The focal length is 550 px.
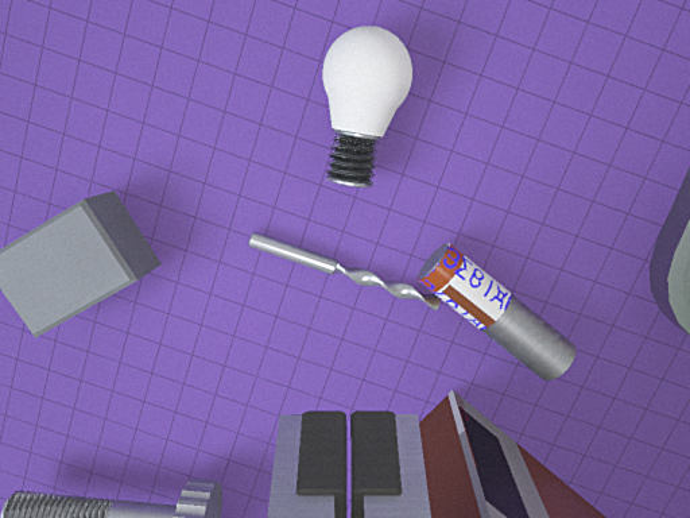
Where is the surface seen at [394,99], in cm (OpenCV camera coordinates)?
(1.3, -4.1, 14.1)

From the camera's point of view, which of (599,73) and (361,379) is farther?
(361,379)

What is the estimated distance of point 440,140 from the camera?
16.1 cm

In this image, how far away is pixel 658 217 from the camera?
16.3cm

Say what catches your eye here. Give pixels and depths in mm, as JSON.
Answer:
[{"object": "battery", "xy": [496, 312], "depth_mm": 158}, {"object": "bulb", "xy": [363, 97], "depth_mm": 138}, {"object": "block", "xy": [74, 262], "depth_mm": 154}]

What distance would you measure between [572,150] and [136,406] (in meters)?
0.161

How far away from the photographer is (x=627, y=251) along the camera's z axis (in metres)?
0.166

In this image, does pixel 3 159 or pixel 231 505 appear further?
pixel 231 505

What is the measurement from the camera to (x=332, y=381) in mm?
181

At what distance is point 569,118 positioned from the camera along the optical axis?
158 millimetres

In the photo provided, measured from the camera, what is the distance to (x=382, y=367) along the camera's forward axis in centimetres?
17.9

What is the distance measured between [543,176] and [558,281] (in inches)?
1.29

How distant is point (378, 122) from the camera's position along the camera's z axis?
14.3cm

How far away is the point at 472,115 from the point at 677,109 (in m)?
0.057

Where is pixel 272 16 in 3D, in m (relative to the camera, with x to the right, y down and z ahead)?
(-0.020, -0.068, 0.155)

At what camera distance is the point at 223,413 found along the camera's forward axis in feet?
0.611

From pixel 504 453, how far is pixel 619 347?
50mm
